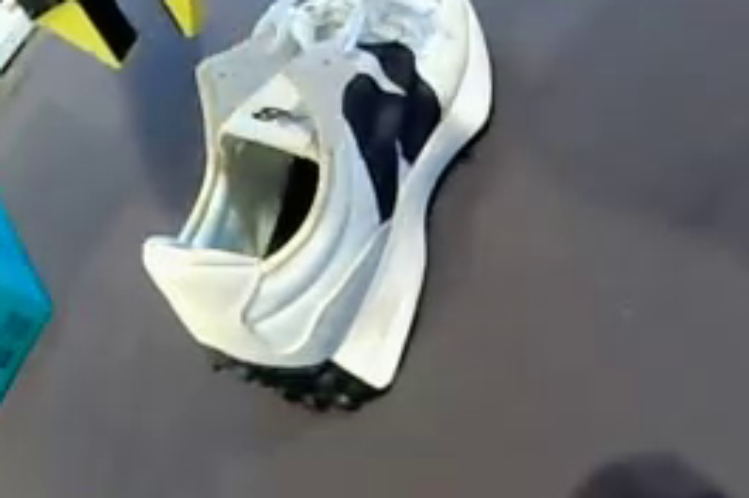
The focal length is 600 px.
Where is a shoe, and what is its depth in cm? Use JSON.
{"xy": [351, 100], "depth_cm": 26.0}
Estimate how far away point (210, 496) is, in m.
0.31
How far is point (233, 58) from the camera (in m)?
0.27
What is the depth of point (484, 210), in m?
0.29
